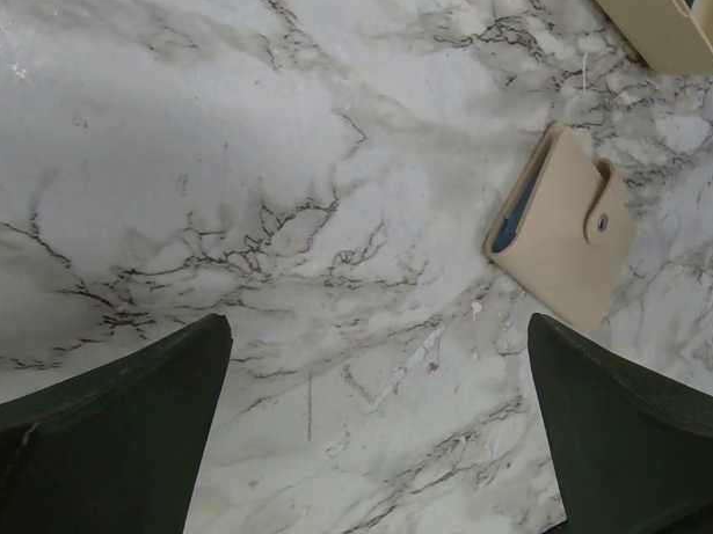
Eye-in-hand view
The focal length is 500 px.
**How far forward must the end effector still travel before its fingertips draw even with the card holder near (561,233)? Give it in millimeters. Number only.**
93

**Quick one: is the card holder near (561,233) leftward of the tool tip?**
No.

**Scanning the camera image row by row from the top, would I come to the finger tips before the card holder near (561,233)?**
No.

